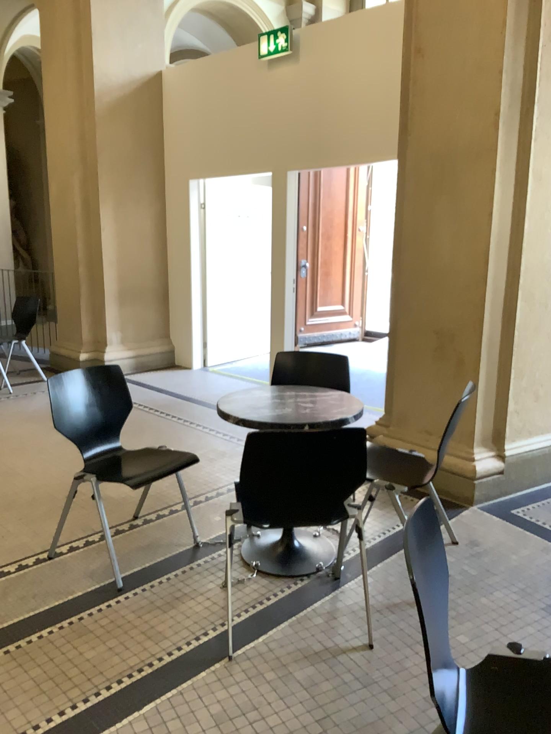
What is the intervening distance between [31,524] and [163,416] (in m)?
1.73

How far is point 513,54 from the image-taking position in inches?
121

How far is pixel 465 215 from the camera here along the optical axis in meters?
3.26

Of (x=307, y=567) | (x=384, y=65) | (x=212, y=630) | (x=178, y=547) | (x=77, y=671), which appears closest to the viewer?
(x=77, y=671)

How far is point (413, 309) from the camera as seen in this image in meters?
3.57

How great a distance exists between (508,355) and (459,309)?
0.38 meters

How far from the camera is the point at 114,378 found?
3.00 metres

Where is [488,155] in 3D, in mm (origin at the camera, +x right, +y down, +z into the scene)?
(1081, -1075, 3146)

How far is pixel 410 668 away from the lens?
81.1 inches

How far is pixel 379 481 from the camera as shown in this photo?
2.73 m

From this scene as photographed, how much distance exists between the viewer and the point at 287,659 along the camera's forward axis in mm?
2113

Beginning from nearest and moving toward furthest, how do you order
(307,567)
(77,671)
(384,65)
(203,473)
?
(77,671) → (307,567) → (203,473) → (384,65)

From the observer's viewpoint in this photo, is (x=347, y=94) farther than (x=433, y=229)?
Yes

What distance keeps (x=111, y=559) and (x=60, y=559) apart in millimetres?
309

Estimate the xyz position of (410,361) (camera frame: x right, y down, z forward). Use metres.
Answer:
(0.79, -0.02, 3.65)

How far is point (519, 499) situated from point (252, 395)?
1.65 m

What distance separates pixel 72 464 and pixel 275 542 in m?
1.73

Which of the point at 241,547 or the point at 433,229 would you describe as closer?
the point at 241,547

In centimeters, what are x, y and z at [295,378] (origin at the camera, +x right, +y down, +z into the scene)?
(10, 7, 322)

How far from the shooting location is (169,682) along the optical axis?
6.55 ft

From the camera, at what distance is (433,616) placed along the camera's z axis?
155cm

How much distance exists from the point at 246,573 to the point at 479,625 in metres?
0.96

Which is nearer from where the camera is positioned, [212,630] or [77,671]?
[77,671]
